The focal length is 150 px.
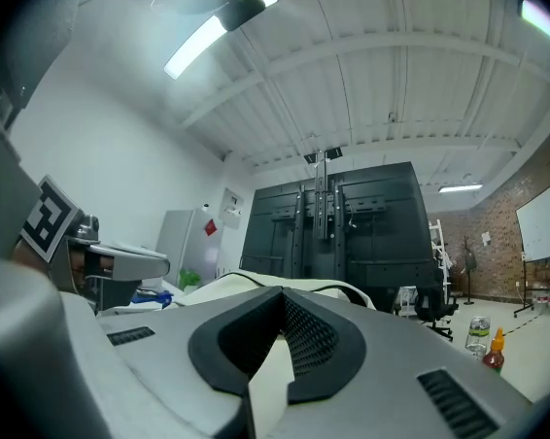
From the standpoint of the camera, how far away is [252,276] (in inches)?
12.47

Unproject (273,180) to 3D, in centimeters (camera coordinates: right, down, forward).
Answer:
(-3.9, -90.2, 329.4)

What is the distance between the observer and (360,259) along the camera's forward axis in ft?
2.110

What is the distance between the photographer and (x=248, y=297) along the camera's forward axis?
0.099 m

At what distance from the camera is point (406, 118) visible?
1.335m

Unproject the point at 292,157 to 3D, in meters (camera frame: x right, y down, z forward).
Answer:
(0.329, -1.154, 2.593)

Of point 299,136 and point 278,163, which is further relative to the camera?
point 278,163

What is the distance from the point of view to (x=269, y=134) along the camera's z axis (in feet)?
7.059

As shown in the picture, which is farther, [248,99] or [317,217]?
[248,99]

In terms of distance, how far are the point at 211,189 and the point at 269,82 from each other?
176.3 centimetres

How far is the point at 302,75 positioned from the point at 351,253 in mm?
1870

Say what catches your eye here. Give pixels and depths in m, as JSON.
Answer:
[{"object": "backpack", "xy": [250, 281], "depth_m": 0.302}]

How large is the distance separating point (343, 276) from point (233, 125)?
2.436m

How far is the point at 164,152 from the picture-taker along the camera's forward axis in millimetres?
1659

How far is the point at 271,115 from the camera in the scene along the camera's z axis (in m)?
1.809

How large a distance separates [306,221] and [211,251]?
4.245ft

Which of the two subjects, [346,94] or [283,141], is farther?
[283,141]

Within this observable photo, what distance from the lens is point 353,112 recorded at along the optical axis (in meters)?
1.527
